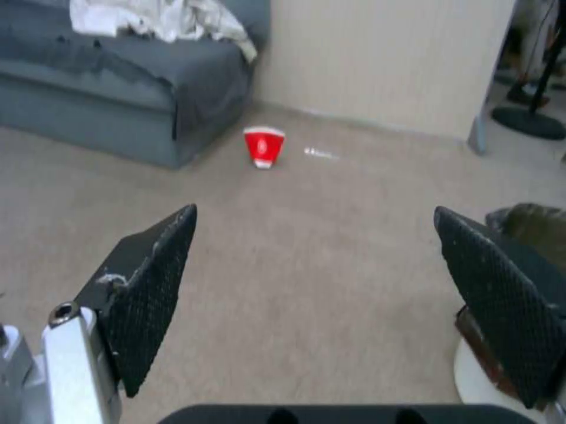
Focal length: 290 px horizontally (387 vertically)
* **the point at 471,385 depth (from camera):** 50.7 centimeters
* **distance from camera to the point at 441,372:** 56.7 centimeters
* **the point at 285,383 distance from the point at 55,240:** 59.5 centimeters
* **line length the point at 471,385 to the point at 434,138:** 117.7 centimeters
* **the point at 221,96 distance from viewpoint:** 111.9 centimeters
* **dist the point at 221,96 to the point at 441,372:** 97.3 centimeters
* **less depth (the point at 285,383 vs the point at 366,194):** the point at 285,383
* **nearest pick (the point at 55,240, the point at 434,138):** the point at 55,240
